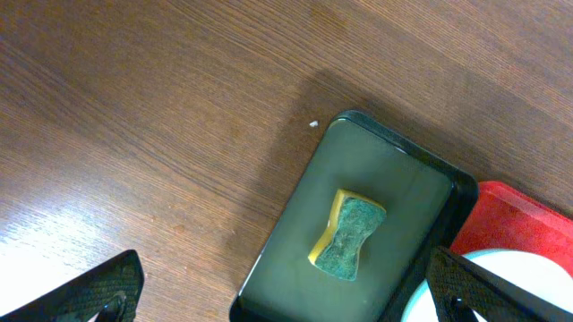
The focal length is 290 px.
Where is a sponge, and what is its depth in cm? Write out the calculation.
Position in the image: (356, 213)
Endpoints: (330, 273), (364, 196)
Span in pixels = √((364 − 330)² + (273 − 196)²) = 84 px
Actual span ≈ 9.6 cm
Depth = focal length × actual span ÷ span in pixels = 290 × 9.6 ÷ 84 = 33.1 cm
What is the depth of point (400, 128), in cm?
34.6
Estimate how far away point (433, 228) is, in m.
0.36
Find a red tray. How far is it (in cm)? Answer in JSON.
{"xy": [510, 223], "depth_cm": 36.8}
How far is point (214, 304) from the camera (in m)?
0.35
